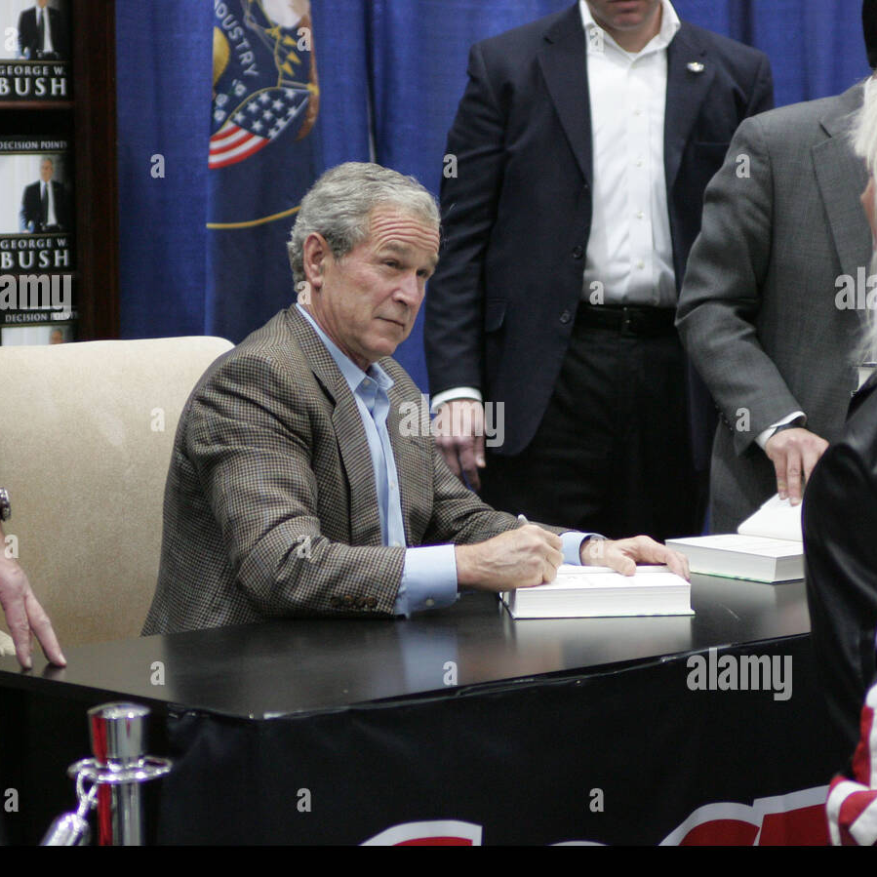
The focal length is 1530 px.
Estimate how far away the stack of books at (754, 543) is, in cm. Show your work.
Edges: (666, 543), (801, 538)
Actual span: about 21.9 cm
Span in the image = sqrt((801 - 666)^2 + (543 - 538)^2) = 135 px
Depth = focal length * actual span / span in the image = 1530 * 21.9 / 135 = 248.2 cm
